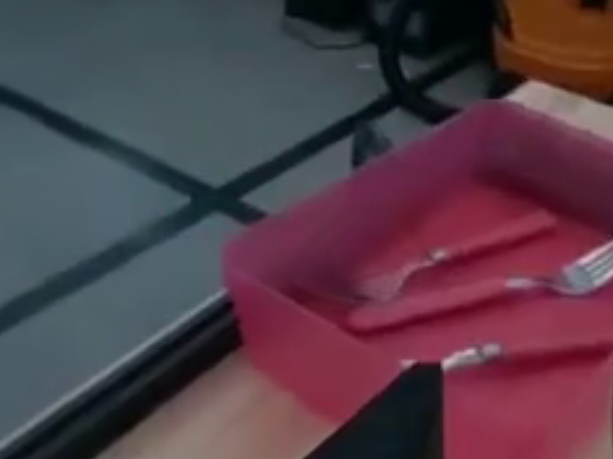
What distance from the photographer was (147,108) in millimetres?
2487

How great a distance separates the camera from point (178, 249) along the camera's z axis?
1936 mm

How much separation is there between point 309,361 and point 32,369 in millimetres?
1338

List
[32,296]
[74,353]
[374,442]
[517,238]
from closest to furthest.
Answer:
[374,442]
[517,238]
[74,353]
[32,296]

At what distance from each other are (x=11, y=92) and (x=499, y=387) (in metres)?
2.33

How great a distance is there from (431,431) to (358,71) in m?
2.68

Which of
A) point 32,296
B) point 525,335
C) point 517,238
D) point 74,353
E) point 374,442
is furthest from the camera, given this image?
point 32,296

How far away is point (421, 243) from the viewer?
0.53 metres

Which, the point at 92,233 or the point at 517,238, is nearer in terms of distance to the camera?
the point at 517,238

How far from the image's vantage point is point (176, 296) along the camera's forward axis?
5.923 feet

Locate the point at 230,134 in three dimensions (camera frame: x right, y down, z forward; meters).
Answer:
(-0.190, -0.255, 2.367)

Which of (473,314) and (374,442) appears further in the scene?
(473,314)

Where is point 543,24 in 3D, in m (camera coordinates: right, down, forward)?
(0.677, -0.586, 2.352)

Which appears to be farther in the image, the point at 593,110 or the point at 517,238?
the point at 593,110

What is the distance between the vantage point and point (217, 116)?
8.046 ft

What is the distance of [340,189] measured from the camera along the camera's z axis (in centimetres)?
47.2

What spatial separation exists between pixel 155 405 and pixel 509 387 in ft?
0.58

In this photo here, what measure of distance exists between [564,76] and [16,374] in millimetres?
1613

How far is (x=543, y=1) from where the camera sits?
2.32 meters

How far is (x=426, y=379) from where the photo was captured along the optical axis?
0.10 m

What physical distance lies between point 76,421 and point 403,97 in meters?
2.22

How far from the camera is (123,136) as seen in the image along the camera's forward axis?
7.691 ft

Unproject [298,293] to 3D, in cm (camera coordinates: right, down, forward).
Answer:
(-0.2, 3.5, 46.9)
